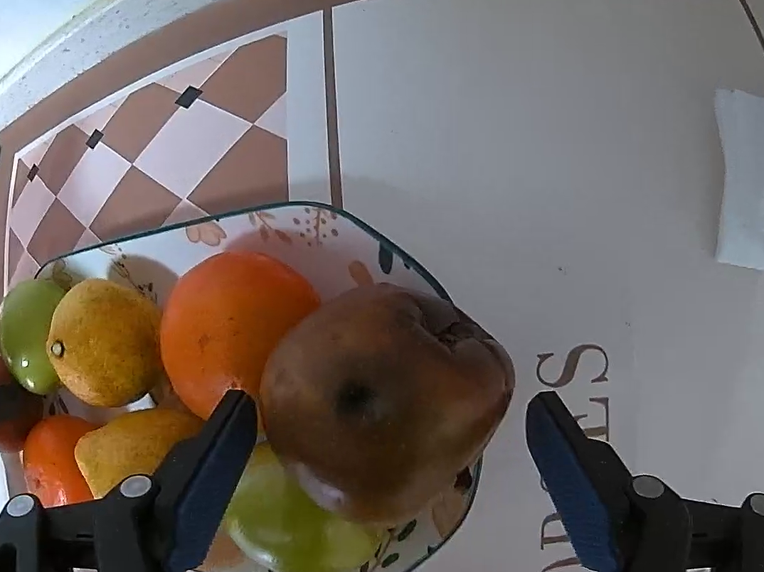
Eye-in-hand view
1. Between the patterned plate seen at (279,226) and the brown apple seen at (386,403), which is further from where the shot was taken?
The patterned plate
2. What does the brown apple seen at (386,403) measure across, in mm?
51 millimetres
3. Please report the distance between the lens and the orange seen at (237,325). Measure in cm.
13 centimetres
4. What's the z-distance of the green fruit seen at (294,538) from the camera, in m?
0.12 metres
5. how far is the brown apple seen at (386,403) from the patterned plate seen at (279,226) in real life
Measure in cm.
10 centimetres
